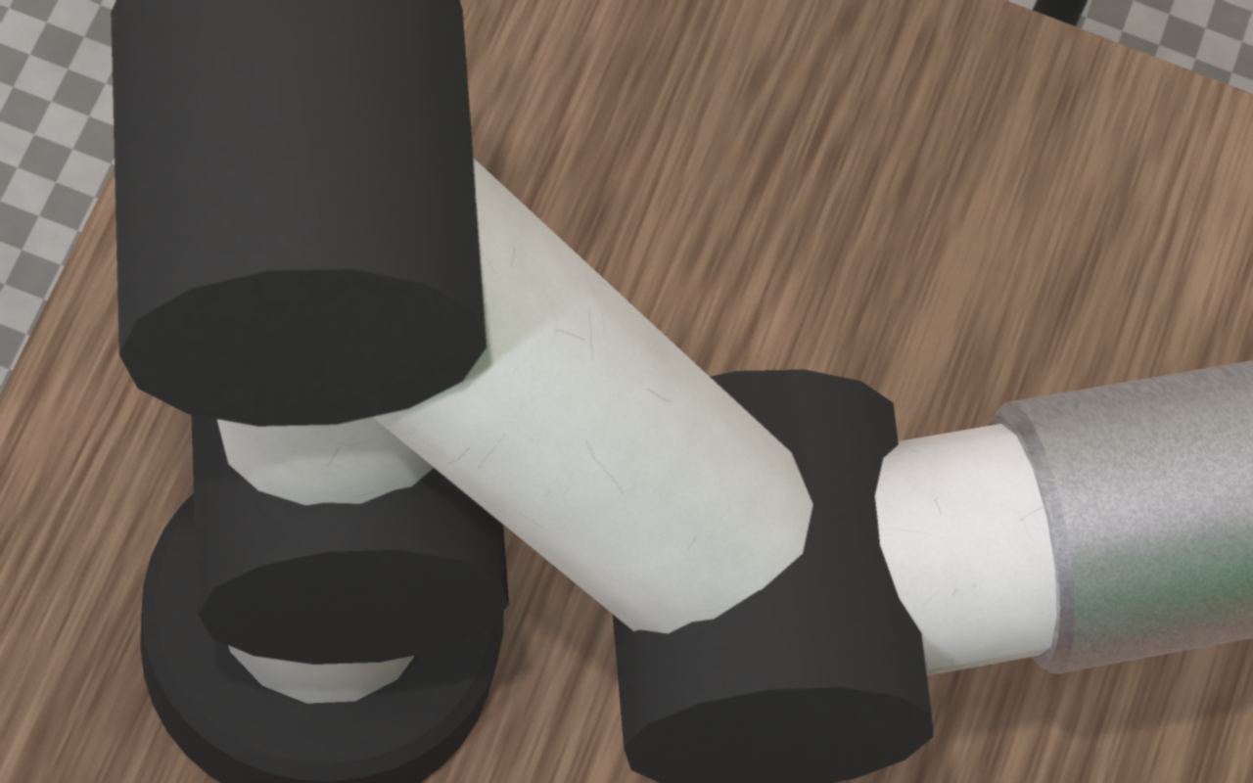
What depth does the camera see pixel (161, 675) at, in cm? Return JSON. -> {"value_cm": 103.5}
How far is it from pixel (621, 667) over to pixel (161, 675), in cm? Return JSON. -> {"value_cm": 17.2}
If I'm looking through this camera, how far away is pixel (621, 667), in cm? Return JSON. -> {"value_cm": 92.5}
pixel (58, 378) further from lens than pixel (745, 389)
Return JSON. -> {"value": true}
